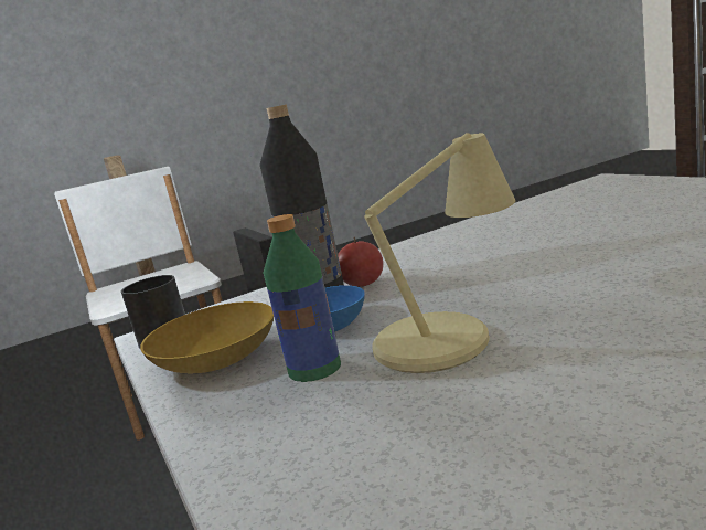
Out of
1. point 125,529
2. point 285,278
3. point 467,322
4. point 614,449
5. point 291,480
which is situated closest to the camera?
point 614,449

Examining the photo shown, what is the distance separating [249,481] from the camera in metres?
0.531

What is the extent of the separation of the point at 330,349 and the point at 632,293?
395 mm

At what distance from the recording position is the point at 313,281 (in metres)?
0.673

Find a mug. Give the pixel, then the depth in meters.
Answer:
[151,304], 0.873 meters

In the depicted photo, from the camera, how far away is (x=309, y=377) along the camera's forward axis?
27.35 inches

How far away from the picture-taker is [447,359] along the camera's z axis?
65.3 centimetres

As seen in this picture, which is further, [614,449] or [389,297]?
[389,297]

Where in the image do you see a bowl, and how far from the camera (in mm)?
[209, 337], 870 mm

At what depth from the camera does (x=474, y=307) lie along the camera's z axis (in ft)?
2.669

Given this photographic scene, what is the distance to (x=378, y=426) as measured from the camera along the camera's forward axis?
0.577 meters

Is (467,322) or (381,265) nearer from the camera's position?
(467,322)

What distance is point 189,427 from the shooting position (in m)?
0.646

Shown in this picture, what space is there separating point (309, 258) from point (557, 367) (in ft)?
0.958

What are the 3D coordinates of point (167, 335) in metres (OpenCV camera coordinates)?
(-0.266, 0.100, 0.848)

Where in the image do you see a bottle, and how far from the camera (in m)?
[299,190], 0.867 m

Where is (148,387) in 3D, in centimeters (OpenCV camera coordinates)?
(-26.6, 15.8, 76.9)

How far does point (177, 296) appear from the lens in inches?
35.62

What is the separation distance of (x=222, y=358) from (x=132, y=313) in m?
0.226

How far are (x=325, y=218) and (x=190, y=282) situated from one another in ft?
4.361
